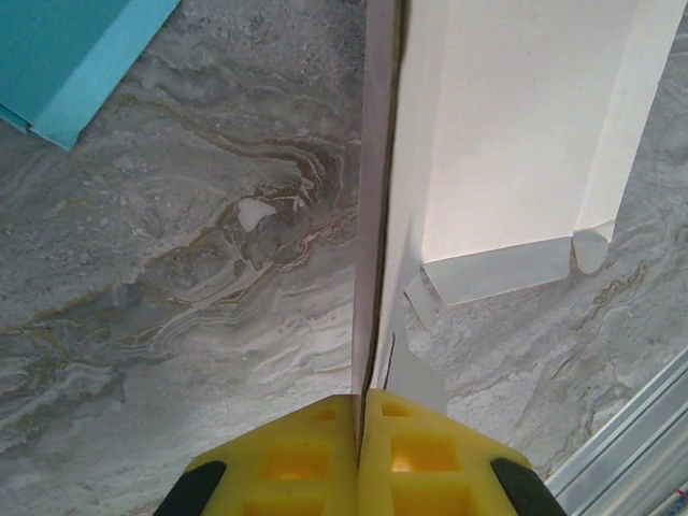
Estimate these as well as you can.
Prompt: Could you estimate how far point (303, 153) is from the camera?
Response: Around 10.1 inches

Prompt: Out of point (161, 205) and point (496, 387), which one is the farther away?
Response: Point (496, 387)

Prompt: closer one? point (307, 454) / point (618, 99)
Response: Point (307, 454)

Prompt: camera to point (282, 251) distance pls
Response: Around 10.2 inches

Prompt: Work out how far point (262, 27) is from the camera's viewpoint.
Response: Around 9.6 inches

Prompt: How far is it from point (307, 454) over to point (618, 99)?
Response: Around 11.3 inches

